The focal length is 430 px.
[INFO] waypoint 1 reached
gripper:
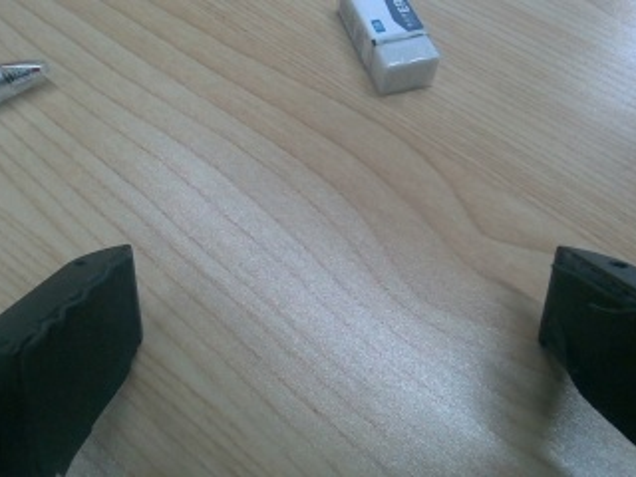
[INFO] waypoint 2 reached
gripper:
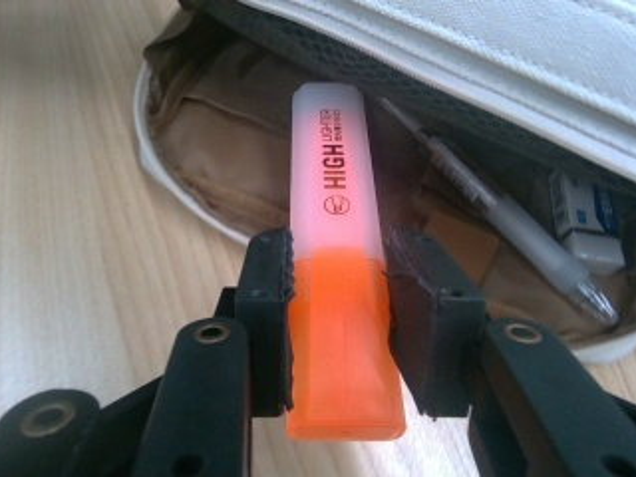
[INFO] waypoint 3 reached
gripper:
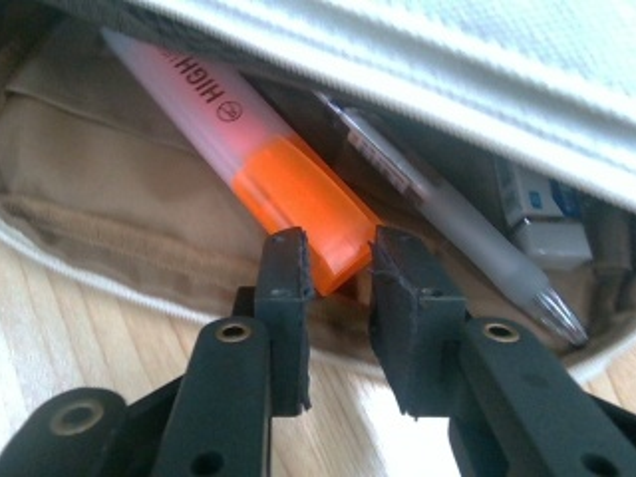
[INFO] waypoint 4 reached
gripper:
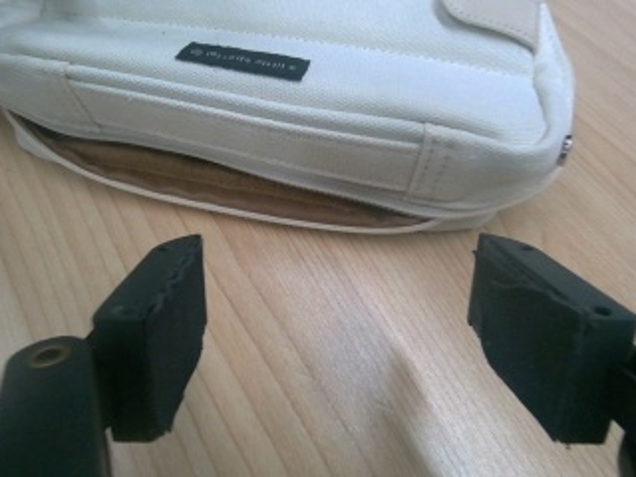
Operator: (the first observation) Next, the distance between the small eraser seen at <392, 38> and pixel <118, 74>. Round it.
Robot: 9 centimetres
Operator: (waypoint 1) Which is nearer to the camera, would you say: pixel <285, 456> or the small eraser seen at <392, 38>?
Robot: pixel <285, 456>
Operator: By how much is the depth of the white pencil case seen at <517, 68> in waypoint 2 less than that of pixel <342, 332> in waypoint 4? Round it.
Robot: 4 centimetres
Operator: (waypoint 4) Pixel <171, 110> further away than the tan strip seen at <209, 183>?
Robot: no
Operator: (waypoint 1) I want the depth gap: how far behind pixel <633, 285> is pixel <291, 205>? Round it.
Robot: 4 centimetres
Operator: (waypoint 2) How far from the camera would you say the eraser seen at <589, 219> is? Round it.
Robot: 16 centimetres
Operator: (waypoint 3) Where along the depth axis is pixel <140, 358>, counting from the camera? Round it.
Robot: 12 centimetres
